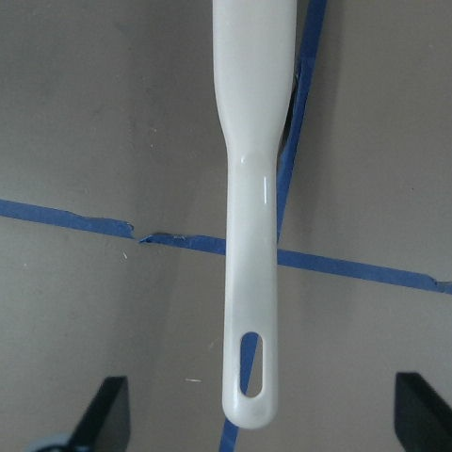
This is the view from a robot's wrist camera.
| the white brush handle at x=253, y=30 position wrt fingertips (centimeters; positive means left and down and forward) | (0.0, -14.3, 4.8) |
